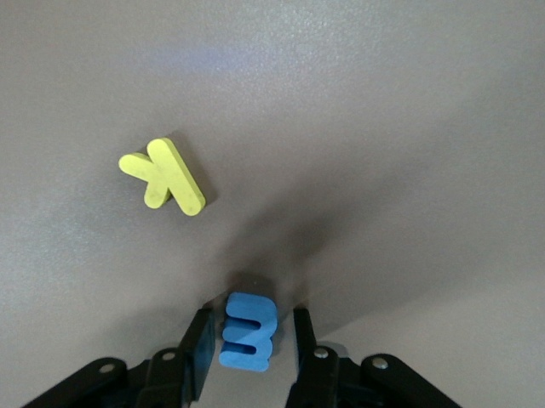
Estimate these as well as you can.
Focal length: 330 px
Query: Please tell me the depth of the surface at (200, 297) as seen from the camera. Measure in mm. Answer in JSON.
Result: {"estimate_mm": 156}
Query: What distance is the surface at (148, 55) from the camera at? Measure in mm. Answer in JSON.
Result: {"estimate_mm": 125}
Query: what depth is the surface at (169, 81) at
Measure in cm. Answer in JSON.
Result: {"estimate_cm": 12.8}
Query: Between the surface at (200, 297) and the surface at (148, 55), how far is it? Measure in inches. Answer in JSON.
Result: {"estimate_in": 4.2}
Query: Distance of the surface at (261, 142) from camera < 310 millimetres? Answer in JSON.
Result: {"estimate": true}
